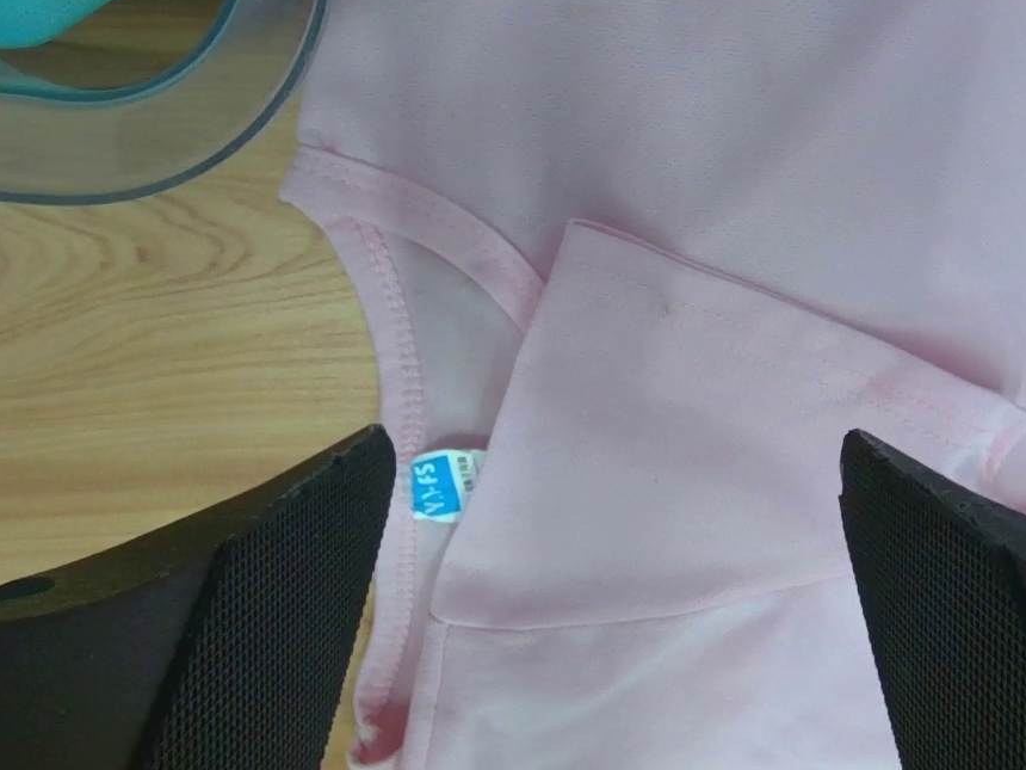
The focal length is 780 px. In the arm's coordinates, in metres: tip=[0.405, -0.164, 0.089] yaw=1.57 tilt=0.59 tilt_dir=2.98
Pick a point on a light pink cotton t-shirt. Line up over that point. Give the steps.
Light pink cotton t-shirt: pixel (765, 180)
Spot straight below the gripper: (589, 335)
Offset right in the image ~ 0.048 m
Offset up in the image ~ 0.044 m
Image right, in the arm's axes = (cos(yaw), sin(yaw)) = (cos(1.57), sin(1.57)) = (0.001, 1.000)
Image up, in the arm's axes = (-sin(yaw), cos(yaw)) = (-1.000, 0.001)
Move = offset right * image right + offset up * image up = 0.048 * (0.001, 1.000) + 0.044 * (-1.000, 0.001) = (-0.044, 0.048) m
Target = tip + move = (0.405, -0.164) + (-0.044, 0.048) = (0.361, -0.116) m
Distance to move = sqrt((-0.044)**2 + 0.048**2) = 0.065 m
Lined up before moving (within 0.02 m)? 0.065 >= 0.02, so no
